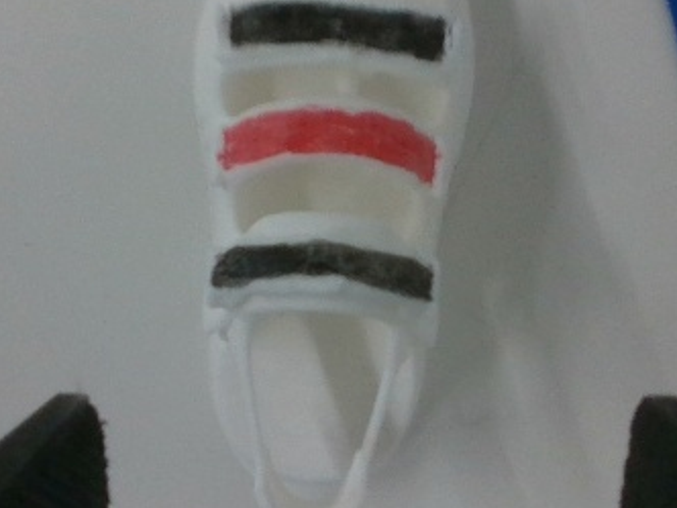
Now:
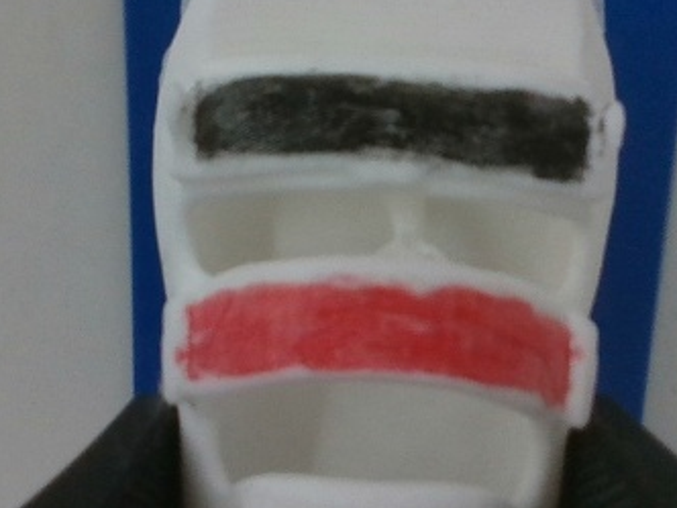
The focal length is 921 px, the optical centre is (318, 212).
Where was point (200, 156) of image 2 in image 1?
moved
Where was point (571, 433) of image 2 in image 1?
on the gripper
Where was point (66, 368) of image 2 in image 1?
out of view
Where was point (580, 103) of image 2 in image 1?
moved
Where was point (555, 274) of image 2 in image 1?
moved
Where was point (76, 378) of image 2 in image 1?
[633, 0]
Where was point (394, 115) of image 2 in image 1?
moved
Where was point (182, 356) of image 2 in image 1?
moved
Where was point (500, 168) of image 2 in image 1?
moved
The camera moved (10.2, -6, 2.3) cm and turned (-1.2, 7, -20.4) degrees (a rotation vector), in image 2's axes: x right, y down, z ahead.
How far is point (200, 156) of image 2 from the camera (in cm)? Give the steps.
Same point in image 1: it moved, so can't triangulate
Estimated depth ≈ 9.2 cm
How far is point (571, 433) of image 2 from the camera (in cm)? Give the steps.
Same point in image 1: it moves with the camera, so can't triangulate
Estimated depth ≈ 10.6 cm
